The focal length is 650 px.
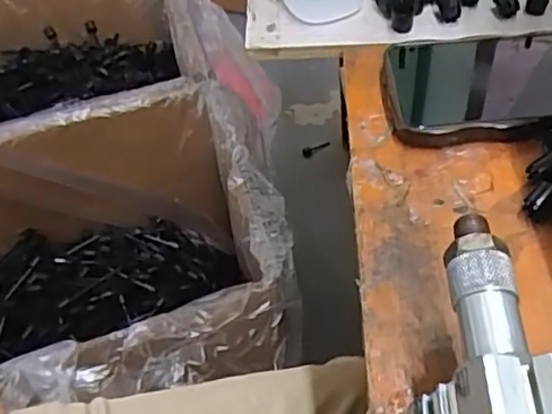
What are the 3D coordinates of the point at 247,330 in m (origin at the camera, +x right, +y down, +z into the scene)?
(-0.025, 0.114, 0.611)

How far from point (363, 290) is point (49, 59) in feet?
2.75

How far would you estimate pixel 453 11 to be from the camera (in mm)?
416

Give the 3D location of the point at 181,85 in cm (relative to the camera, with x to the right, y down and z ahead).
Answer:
(-11.1, -14.6, 78.6)

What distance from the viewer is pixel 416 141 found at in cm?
35.3

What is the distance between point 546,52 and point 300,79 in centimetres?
89.2

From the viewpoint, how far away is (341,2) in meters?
0.43

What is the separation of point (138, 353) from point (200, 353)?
55 millimetres

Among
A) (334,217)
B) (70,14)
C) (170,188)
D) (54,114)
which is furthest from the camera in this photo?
(334,217)

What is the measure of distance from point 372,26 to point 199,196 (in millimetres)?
486

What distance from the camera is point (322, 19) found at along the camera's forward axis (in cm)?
43.4

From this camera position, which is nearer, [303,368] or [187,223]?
[303,368]

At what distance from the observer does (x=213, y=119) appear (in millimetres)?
784

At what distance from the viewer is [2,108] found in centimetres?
98.8

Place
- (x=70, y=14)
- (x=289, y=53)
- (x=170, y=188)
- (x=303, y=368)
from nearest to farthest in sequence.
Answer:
(x=289, y=53), (x=303, y=368), (x=170, y=188), (x=70, y=14)

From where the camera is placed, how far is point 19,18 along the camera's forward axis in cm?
102.1

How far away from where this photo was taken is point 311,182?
128.2 centimetres

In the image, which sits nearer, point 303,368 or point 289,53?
point 289,53

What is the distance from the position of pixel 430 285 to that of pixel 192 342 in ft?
1.07

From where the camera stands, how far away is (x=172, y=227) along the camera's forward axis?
0.94 m

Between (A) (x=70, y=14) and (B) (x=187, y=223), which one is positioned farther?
(A) (x=70, y=14)

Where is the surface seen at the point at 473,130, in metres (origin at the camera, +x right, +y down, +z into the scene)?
(0.108, -0.042, 0.347)

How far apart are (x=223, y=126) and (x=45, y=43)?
0.42m
